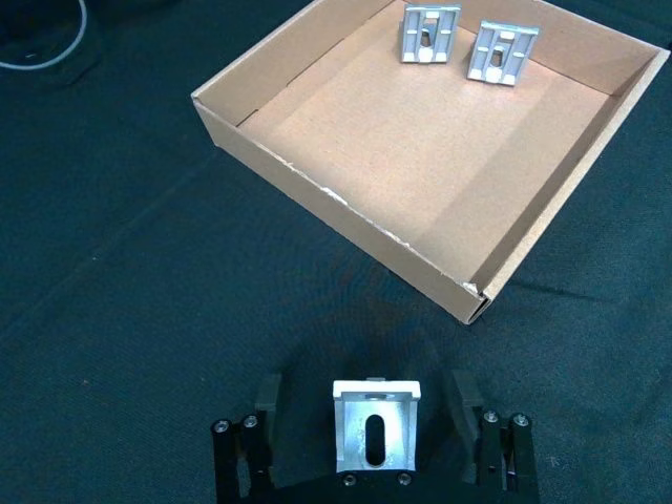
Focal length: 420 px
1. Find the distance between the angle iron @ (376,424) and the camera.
~19.5 cm
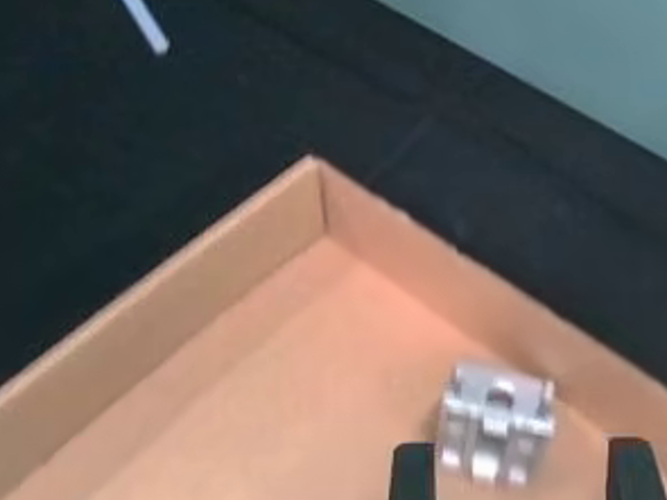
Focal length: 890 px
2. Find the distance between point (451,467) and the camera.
~30.2 cm
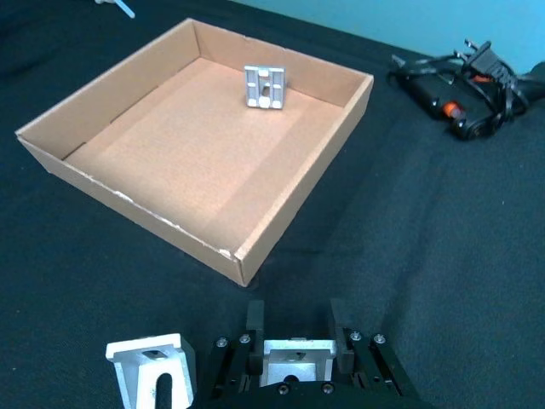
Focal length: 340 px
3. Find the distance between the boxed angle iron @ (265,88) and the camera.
~30.0 cm
